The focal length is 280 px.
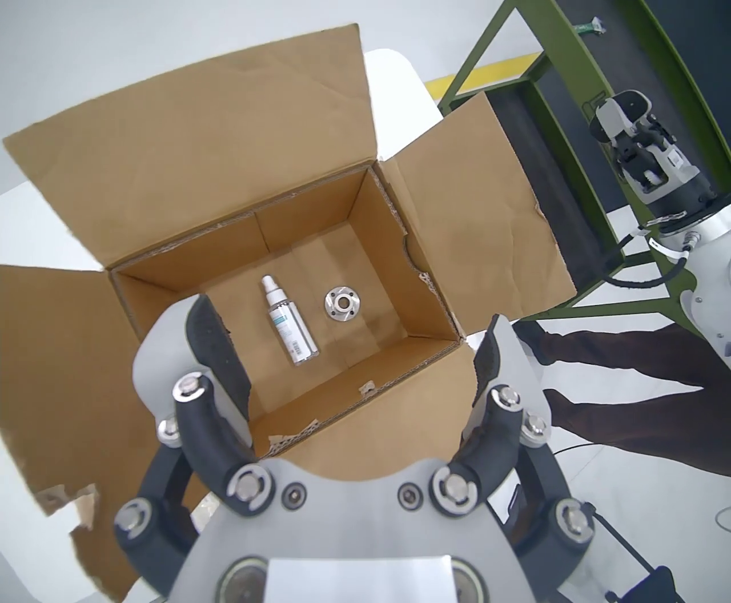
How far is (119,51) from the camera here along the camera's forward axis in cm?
90.3

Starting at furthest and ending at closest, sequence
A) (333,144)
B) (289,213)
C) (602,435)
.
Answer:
(602,435)
(289,213)
(333,144)

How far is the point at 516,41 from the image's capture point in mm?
1343

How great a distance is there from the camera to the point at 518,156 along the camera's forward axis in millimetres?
766

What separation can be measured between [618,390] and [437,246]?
5.246ft

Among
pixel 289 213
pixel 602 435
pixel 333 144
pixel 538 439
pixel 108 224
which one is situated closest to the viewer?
pixel 538 439

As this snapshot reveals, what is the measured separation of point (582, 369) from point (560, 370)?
0.129m

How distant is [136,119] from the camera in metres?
0.184

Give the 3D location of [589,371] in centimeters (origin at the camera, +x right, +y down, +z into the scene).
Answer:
(111.9, 32.0, 124.9)

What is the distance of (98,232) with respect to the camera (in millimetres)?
213

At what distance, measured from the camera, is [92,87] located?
2.869 ft

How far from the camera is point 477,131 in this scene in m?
0.275

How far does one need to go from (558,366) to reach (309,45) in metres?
1.493

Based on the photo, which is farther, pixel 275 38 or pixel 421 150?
pixel 275 38

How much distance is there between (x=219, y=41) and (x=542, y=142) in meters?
1.244

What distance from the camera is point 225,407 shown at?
3.27 inches

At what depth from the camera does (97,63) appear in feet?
2.896

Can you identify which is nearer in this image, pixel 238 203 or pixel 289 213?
pixel 238 203

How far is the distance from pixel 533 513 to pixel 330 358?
1.183ft

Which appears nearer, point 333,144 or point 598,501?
point 333,144

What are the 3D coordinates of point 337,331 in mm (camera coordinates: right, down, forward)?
(-27, 41, 421)

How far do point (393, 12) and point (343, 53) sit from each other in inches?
60.05

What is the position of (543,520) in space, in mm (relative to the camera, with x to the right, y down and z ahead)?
(47, 54, 63)
